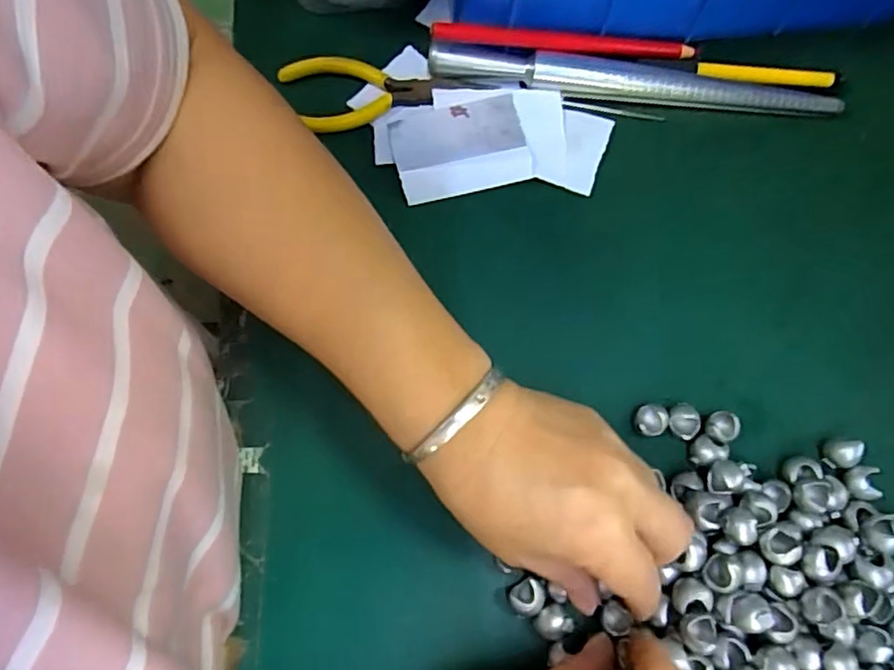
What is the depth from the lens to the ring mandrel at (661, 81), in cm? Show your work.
Opposite edges: (429, 60), (844, 105)
Actual span across the view ~ 24.4 cm
Span in the image = sqrt((844 - 429)**2 + (105 - 60)**2) = 417 px
Focal length ~ 590 px
Distance from the camera = focal length * actual span / span in the image = 590 * 24.4 / 417 = 34.5 cm
